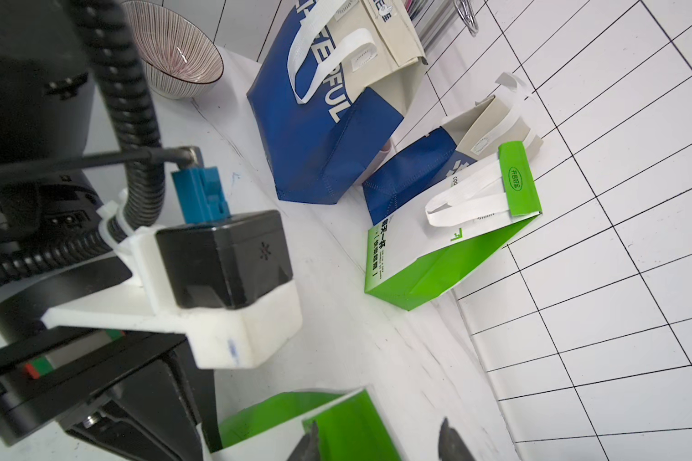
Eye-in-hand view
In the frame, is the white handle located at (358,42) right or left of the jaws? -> Left.
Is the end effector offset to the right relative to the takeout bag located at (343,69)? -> Yep.
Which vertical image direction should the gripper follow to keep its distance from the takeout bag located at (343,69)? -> Down.
